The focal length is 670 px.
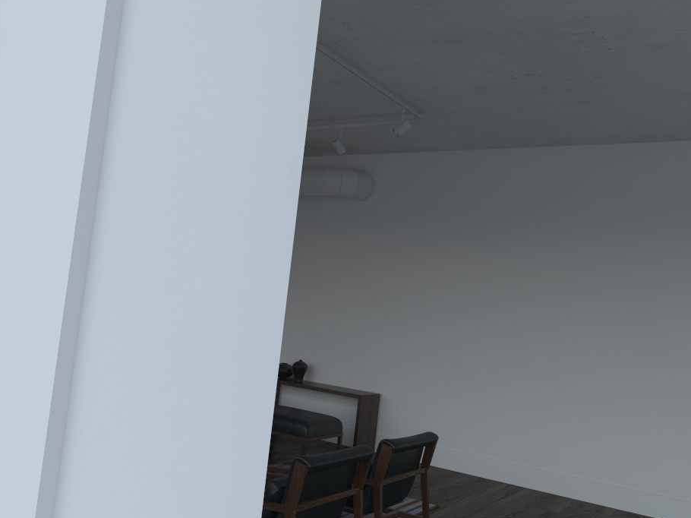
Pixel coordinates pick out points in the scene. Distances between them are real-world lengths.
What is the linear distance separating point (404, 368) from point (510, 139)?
2.55 metres

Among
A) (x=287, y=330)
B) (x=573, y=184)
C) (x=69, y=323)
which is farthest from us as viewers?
(x=287, y=330)

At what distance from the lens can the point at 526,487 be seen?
6.14 metres

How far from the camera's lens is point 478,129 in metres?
6.18

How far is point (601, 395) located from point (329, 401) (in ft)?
9.55

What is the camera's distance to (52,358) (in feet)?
4.23

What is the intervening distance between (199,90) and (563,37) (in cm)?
378

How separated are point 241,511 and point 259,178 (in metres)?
0.47

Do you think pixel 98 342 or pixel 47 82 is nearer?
pixel 98 342

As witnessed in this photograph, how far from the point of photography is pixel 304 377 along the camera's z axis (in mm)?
7673

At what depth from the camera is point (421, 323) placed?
696 centimetres

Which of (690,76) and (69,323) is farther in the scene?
(690,76)

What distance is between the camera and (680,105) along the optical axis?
5.01 metres

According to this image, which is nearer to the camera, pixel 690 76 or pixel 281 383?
pixel 690 76

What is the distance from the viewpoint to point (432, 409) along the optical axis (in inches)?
266

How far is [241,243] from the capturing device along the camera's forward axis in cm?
91

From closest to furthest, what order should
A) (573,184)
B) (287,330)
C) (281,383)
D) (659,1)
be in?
(659,1)
(573,184)
(281,383)
(287,330)

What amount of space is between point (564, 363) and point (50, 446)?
5.95 metres

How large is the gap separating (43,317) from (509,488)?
5.52 metres

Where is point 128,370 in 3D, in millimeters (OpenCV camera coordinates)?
(-246, 127, 769)

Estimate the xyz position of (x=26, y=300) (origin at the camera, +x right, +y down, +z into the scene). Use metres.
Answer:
(-0.64, 0.08, 1.36)

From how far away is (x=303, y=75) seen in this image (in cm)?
101

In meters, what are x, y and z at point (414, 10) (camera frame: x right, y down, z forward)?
(0.41, -1.46, 3.98)
